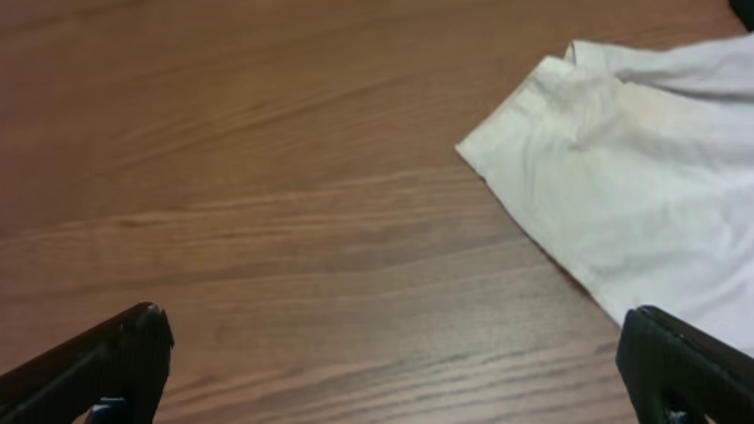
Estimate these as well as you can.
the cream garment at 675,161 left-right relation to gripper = right
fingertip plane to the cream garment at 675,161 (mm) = 273
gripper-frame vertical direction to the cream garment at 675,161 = down
